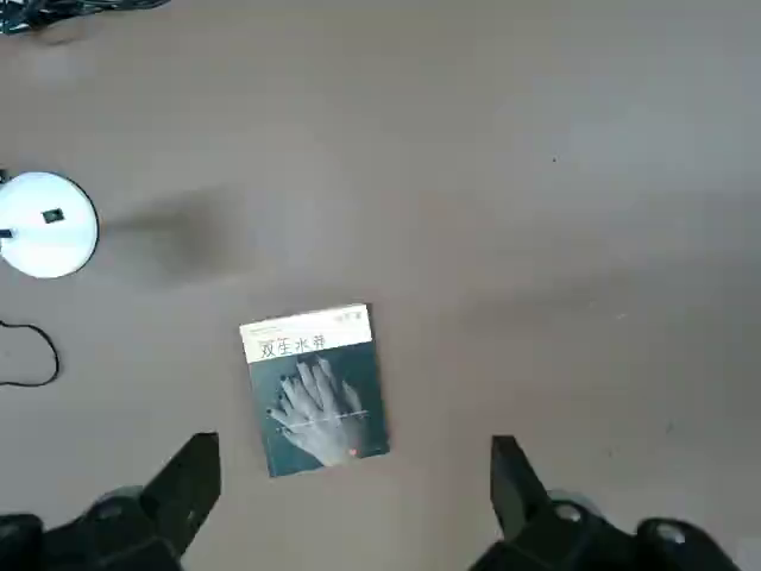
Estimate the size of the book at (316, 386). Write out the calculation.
Physical size ≈ 21.0 cm
Edges: (303, 314), (330, 465)
Size in pixels = √((330 - 303)² + (465 - 314)²) = 153 px
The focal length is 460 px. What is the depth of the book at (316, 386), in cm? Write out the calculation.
Depth = focal length · physical size / size in pixels = 460 · 21.0 / 153 = 63.1 cm
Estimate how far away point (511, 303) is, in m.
0.609
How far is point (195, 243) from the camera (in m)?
0.612
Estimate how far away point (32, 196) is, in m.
0.596
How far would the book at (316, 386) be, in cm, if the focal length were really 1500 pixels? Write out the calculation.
Depth = focal length · physical size / size in pixels = 1500 · 21.0 / 153 = 205.9 cm
